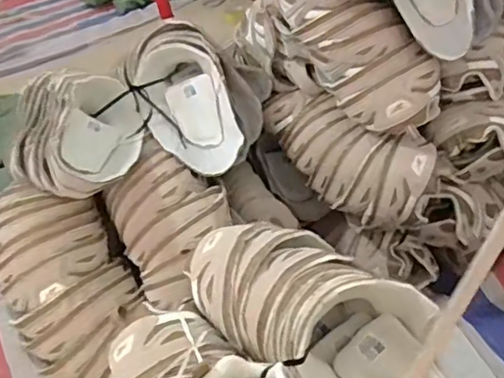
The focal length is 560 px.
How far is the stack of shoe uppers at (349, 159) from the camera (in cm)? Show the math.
Edges: (263, 111), (431, 179)
Physical size ≈ 30.1 cm
Apparent size = sqrt((431 - 263)^2 + (179 - 111)^2) = 181 px
Depth = focal length * physical size / apparent size = 560 * 30.1 / 181 = 93.1 cm
